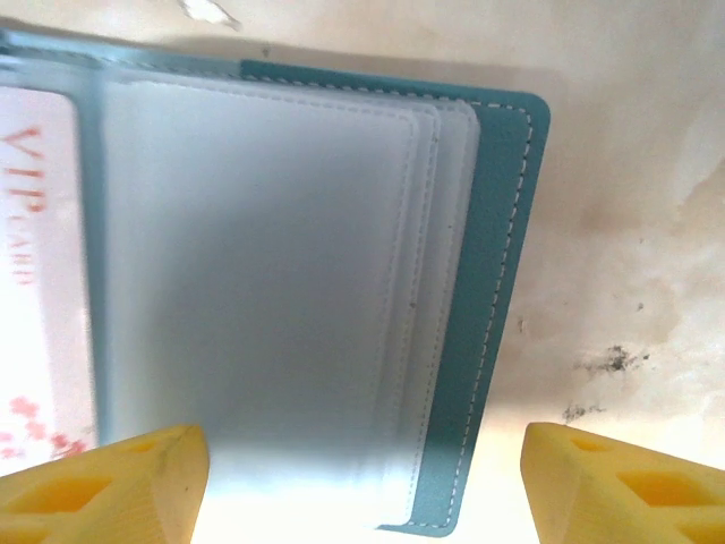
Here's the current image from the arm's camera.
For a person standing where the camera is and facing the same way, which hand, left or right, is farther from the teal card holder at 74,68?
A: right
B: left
A
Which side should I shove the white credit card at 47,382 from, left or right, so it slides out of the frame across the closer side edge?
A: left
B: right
B
